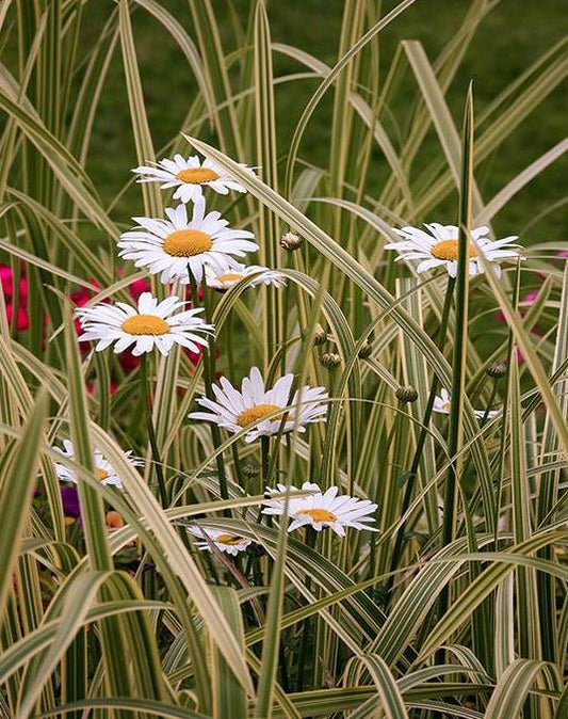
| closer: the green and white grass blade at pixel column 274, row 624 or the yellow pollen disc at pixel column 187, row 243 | The green and white grass blade |
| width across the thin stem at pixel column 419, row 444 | 3 mm |
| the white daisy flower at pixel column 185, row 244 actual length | 66 mm |
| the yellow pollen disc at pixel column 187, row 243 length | 23 mm |
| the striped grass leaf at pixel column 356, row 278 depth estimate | 833 mm |
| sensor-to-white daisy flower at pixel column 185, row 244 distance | 818 mm |
